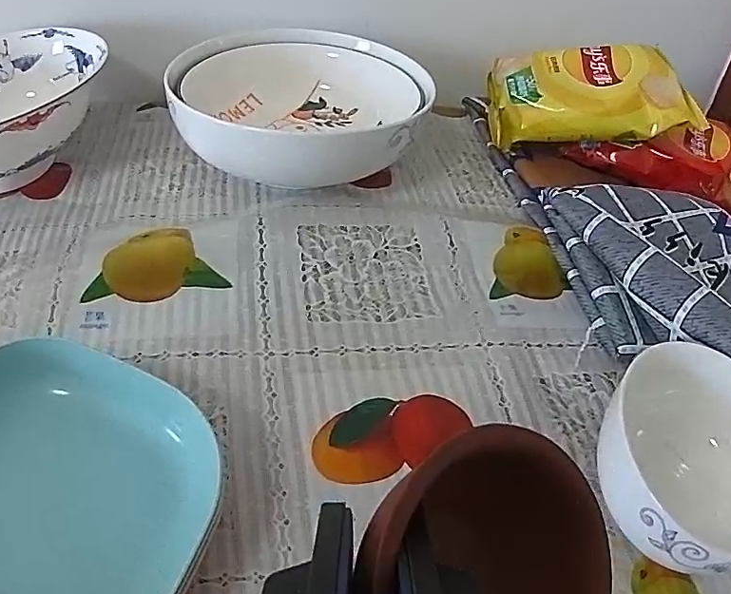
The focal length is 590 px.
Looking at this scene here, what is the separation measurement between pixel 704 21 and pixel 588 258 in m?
0.42

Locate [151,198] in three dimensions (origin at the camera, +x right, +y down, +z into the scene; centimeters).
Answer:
(-14.9, -7.2, 38.9)

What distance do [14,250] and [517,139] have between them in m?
0.39

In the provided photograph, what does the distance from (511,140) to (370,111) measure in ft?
0.39

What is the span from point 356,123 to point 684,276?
0.915 ft

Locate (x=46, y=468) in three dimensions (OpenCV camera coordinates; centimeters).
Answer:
(-14.5, 7.3, 22.8)

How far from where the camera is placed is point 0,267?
323 millimetres

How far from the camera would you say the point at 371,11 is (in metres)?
0.49

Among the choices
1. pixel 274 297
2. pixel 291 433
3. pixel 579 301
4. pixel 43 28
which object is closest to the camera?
pixel 291 433

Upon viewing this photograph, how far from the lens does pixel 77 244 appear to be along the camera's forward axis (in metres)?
0.34

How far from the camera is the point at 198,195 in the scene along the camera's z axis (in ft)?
1.30

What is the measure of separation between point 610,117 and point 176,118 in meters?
0.33

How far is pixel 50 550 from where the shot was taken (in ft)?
0.67

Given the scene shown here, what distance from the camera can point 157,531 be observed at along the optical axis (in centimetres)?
21.9

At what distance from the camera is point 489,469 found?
126 mm

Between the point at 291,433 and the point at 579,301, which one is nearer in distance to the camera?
the point at 291,433

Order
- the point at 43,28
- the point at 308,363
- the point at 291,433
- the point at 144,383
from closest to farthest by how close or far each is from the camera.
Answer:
the point at 144,383 → the point at 291,433 → the point at 308,363 → the point at 43,28

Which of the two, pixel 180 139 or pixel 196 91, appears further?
pixel 180 139

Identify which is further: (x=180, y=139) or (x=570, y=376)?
(x=180, y=139)

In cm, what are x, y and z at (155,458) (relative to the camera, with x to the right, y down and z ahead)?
(-9.3, 6.9, 23.9)

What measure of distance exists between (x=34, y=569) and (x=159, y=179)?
28.8 cm

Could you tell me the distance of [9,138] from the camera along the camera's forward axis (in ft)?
1.05

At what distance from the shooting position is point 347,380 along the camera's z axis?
301 millimetres
